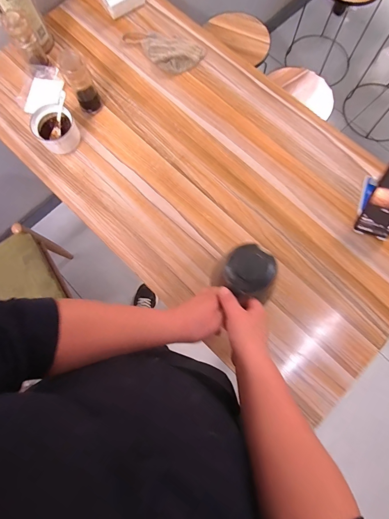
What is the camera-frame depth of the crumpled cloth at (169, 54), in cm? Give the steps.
Edge pixels: (122, 39), (203, 58)
Physical size across the line of sight ≈ 21.6 cm
Apparent size = √((203 - 122)² + (58 - 39)²) = 83 px
Focal length ≈ 310 px
Depth = focal length · physical size / apparent size = 310 · 21.6 / 83 = 80.7 cm
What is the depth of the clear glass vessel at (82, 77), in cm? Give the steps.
Edge pixels: (63, 50), (98, 111)
Physical size across the line of sight ≈ 16.3 cm
Apparent size = √((98 - 63)² + (111 - 50)²) = 70 px
Depth = focal length · physical size / apparent size = 310 · 16.3 / 70 = 72.2 cm
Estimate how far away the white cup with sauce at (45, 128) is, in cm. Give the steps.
Edge pixels: (30, 130), (79, 130)
Physical size across the line of sight ≈ 11.4 cm
Apparent size = 79 - 30 = 49 px
Depth = focal length · physical size / apparent size = 310 · 11.4 / 49 = 72.1 cm
